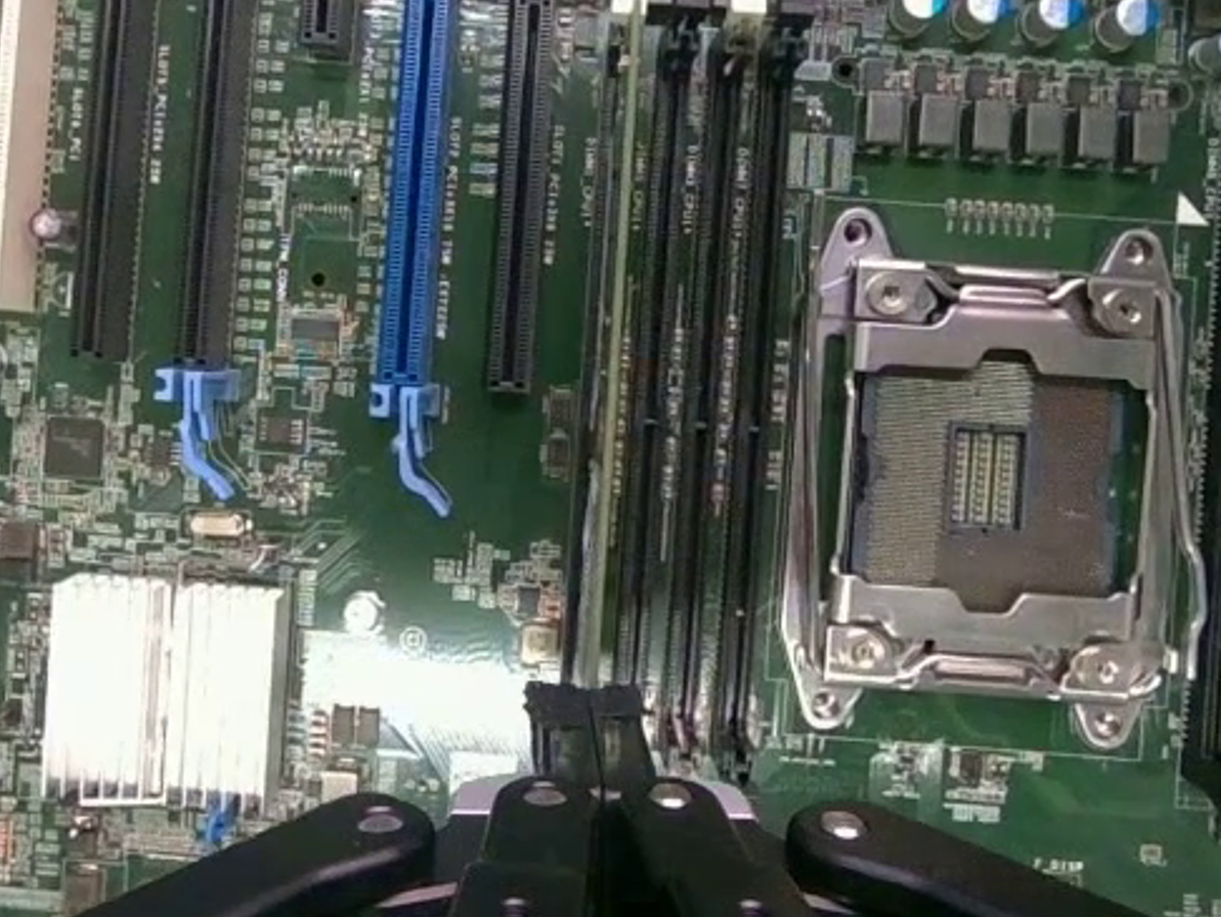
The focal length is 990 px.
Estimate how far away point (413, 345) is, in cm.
19.0
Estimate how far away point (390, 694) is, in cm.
19.8
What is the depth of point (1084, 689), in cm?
19.1
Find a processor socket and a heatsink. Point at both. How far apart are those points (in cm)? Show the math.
Processor socket: pixel (988, 466), depth: about 19.4 cm
Heatsink: pixel (169, 677), depth: about 19.0 cm
Difference across the image: about 16.5 cm
Depth difference = 19.4 - 19.0 = 0.4 cm
Distance = sqrt(difference across the image^2 + depth difference^2) = sqrt(16.5^2 + 0.4^2) = 16.5 cm
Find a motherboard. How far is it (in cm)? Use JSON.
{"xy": [687, 219], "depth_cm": 19.7}
